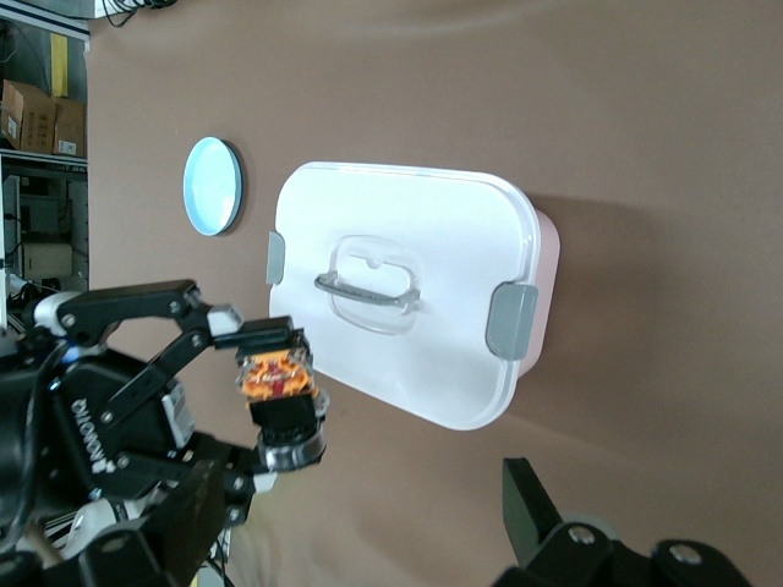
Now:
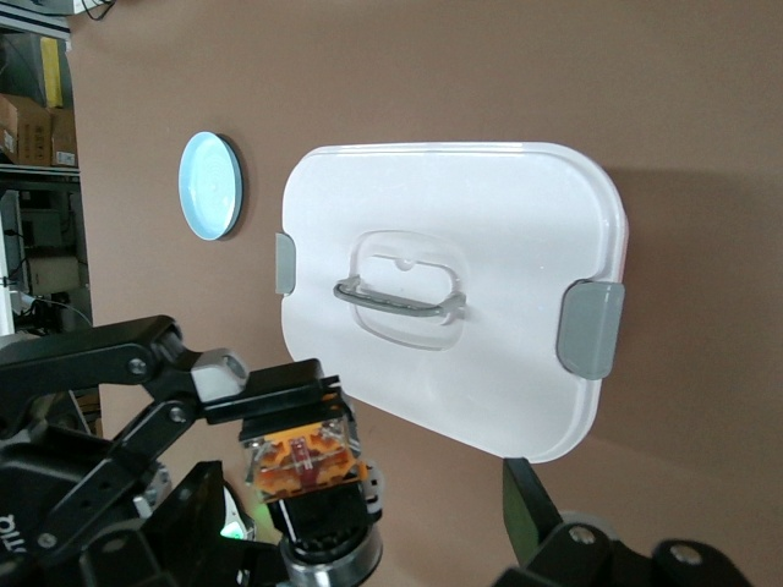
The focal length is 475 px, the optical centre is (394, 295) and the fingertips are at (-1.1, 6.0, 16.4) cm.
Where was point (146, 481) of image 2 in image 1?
[170, 387]
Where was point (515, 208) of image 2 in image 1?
[460, 223]
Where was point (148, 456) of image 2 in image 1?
[174, 369]
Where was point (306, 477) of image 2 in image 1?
[276, 388]
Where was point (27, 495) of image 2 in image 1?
[95, 387]
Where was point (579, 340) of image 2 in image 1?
[502, 329]
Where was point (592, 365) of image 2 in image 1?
[511, 349]
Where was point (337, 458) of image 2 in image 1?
[297, 376]
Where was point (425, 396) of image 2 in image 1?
[383, 374]
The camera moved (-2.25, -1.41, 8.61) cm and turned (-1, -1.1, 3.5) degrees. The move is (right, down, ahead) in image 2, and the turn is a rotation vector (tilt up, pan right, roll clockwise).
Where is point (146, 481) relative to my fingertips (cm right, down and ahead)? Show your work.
In image 1: (170, 387)
Lens distortion: small
Corrected for the turn = (170, 387) rotated by (1, 1.1, -3.5) degrees = (187, 391)
Shift in y = 391 - 481 = -90 px
Pixels from centre = 391 - 295 = 96 px
Depth = (focal length * move down - pixels from centre * move ahead) / shift = (475 * (-1.41) - 96 * 8.61) / (-90) = (-669.75 - 826.56) / (-90) = -1496.31 / (-90) = 16.6 cm
Right of the camera = (x - centre x) * depth / focal length = (146 - 394) * 16.6 / 475 = -8.7 cm
Down from the camera = (y - centre y) * depth / focal length = (481 - 295) * 16.6 / 475 = 6.5 cm
Offset = (right, down, depth) - fingertips = (-8.7, 6.5, 16.6) - (-1.1, 6.0, 16.4) = (-7.6, 0.5, 0.2) cm
Between the fingers? no
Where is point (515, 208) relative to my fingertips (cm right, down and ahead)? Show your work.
In image 1: (460, 223)
Lens distortion: small
Corrected for the turn = (460, 223) rotated by (1, 1.1, -3.5) degrees = (465, 210)
Shift in x = 465 - 515 = -50 px
Pixels from centre = 465 - 394 = 71 px
Depth = (focal length * move right - pixels from centre * move ahead) / shift = (475 * (-2.25) - 71 * 8.61) / (-50) = (-1068.75 - 611.31) / (-50) = -1680.06 / (-50) = 33.6 cm
Right of the camera = (x - centre x) * depth / focal length = (515 - 394) * 33.6 / 475 = 8.6 cm
Down from the camera = (y - centre y) * depth / focal length = (208 - 295) * 33.6 / 475 = -6.2 cm
Offset = (right, down, depth) - fingertips = (8.6, -6.2, 33.6) - (-1.1, 6.0, 16.4) = (9.7, -12.2, 17.2) cm
Between the fingers? no
